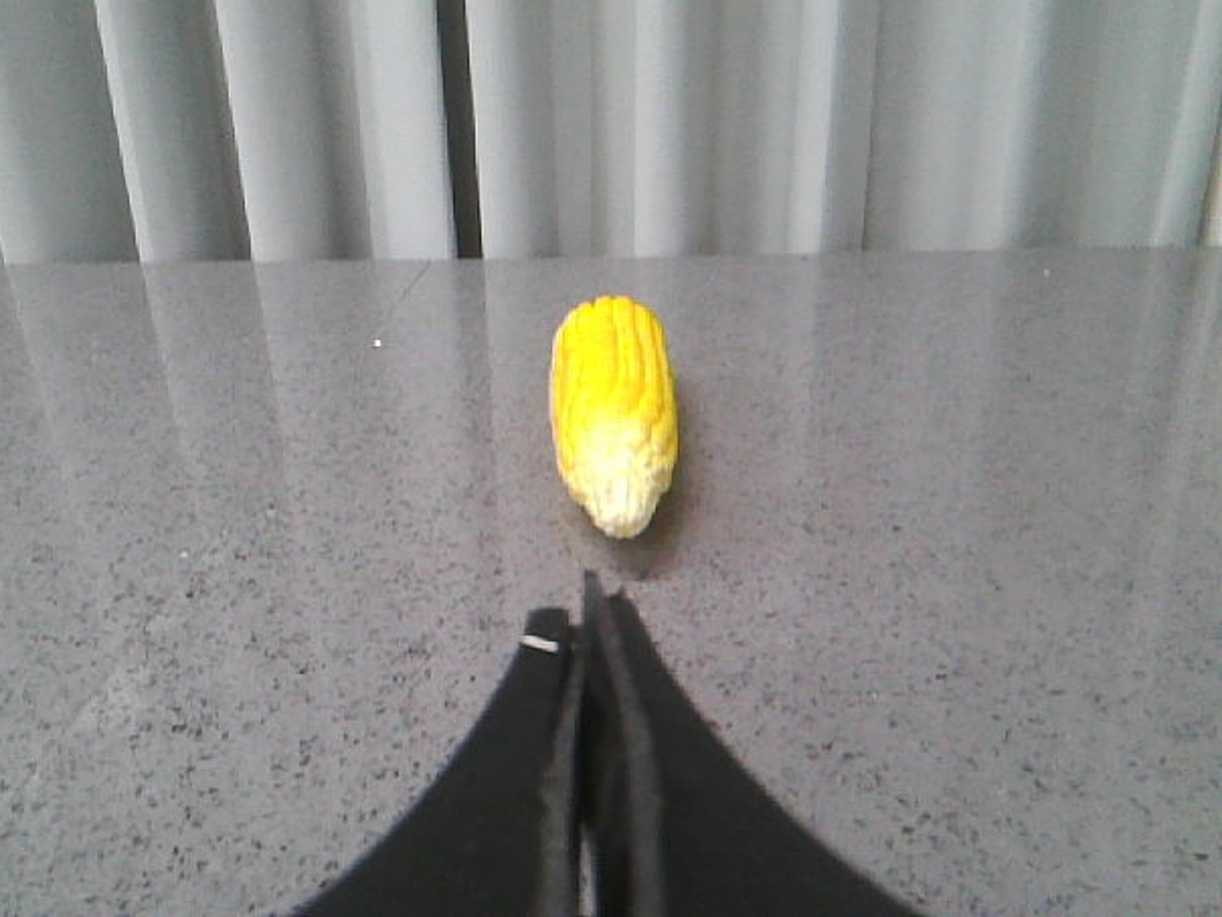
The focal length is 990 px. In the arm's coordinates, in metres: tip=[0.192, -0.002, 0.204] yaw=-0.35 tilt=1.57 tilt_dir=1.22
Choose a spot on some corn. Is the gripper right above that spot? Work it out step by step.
Corn: pixel (614, 411)
Going straight down, the gripper lands: below the image
Offset right in the image: about 0.008 m
Offset up in the image: about 0.221 m
Image right, in the arm's axes = (cos(yaw), sin(yaw)) = (cos(-0.35), sin(-0.35)) = (0.939, -0.343)
Image up, in the arm's axes = (-sin(yaw), cos(yaw)) = (0.343, 0.939)
Move = offset right * image right + offset up * image up = 0.008 * (0.939, -0.343) + 0.221 * (0.343, 0.939) = (0.083, 0.205) m
Goal = tip + move = (0.192, -0.002) + (0.083, 0.205) = (0.275, 0.203) m
Distance to move = sqrt(0.083^2 + 0.205^2) = 0.221 m
Lined up (within 0.02 m)? 0.221 >= 0.02, so no
